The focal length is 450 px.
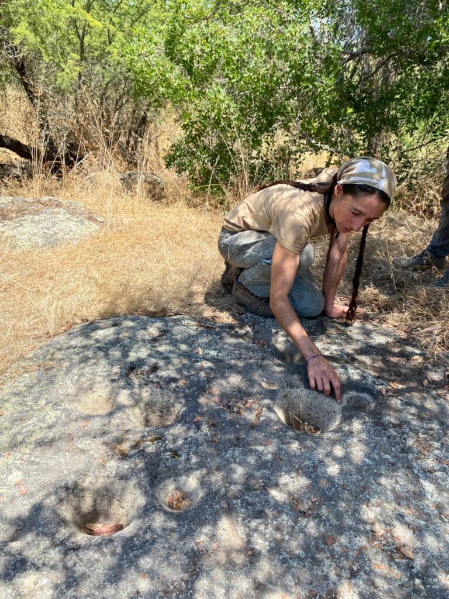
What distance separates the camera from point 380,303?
11.3ft

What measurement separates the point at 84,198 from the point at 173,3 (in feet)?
8.28

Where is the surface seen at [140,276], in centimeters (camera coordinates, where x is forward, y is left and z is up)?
(381, 72, 19)

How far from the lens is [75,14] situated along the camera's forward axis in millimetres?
5824

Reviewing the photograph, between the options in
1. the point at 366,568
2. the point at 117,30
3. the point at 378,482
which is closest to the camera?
the point at 366,568

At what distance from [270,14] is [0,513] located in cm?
531

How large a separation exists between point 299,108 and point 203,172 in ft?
4.57

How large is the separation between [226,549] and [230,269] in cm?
212

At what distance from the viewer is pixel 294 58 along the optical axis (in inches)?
187

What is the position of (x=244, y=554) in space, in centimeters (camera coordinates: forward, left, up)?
(159, -7, -91)

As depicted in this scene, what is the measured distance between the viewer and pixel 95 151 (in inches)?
261

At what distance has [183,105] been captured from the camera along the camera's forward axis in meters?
5.63

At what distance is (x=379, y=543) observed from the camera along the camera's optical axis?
5.42ft

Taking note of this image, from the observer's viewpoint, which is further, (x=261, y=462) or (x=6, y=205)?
(x=6, y=205)

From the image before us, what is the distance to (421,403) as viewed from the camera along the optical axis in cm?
236

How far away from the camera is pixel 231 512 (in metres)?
1.74

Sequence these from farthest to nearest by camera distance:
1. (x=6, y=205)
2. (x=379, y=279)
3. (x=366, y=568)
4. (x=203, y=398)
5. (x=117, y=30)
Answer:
(x=117, y=30) → (x=6, y=205) → (x=379, y=279) → (x=203, y=398) → (x=366, y=568)

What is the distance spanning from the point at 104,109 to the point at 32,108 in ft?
3.42

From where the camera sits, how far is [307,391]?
2.37m

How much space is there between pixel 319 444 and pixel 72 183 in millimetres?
5247

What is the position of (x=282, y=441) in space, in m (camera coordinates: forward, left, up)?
(2.05, -0.27, -0.66)

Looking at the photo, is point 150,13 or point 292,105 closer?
point 292,105

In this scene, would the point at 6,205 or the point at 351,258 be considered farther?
the point at 6,205
